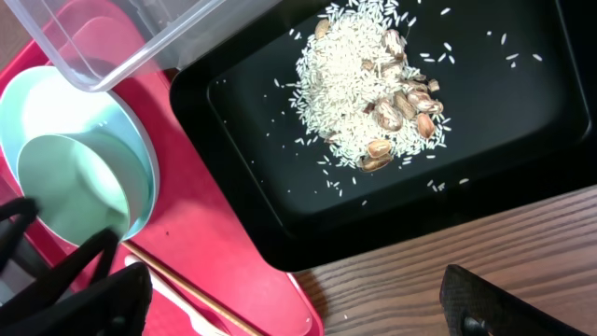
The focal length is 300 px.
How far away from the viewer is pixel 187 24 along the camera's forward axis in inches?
5.65

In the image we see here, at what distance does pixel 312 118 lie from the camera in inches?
9.65

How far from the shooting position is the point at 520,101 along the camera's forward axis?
0.682 ft

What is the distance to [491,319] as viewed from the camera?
0.235ft

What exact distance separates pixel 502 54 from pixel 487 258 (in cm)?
16.5

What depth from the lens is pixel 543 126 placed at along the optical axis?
0.210m

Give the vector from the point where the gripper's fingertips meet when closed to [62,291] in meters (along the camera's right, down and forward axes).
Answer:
(-0.133, 0.037, 0.077)

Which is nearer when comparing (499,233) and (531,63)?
(531,63)

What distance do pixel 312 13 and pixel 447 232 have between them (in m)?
0.208

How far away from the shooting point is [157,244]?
13.41 inches

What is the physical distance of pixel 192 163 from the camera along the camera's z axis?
29.1 cm

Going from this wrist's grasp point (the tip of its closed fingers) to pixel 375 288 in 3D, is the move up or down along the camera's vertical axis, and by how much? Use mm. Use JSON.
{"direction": "down", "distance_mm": 84}

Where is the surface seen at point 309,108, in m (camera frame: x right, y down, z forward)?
(0.011, -0.047, 0.244)

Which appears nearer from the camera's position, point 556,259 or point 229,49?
point 229,49

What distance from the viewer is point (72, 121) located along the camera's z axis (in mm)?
303

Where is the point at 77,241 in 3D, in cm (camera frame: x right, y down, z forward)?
(-21.8, 7.4, 30.0)

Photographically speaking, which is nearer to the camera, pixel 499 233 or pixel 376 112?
pixel 376 112

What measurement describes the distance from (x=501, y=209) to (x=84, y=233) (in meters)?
0.373

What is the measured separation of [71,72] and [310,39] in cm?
15.4

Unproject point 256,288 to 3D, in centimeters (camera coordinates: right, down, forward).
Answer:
(-4.3, 13.3, 32.9)

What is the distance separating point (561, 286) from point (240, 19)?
0.323 m

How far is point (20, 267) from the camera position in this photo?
373mm

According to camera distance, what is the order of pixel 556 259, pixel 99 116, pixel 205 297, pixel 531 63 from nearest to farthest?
pixel 531 63
pixel 556 259
pixel 99 116
pixel 205 297

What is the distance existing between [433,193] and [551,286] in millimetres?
129

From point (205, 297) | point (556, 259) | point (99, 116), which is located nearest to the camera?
point (556, 259)

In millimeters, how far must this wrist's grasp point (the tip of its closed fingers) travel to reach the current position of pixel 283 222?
197

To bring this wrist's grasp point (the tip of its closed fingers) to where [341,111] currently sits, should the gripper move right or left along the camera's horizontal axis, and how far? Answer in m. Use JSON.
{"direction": "right", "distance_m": 0.036}
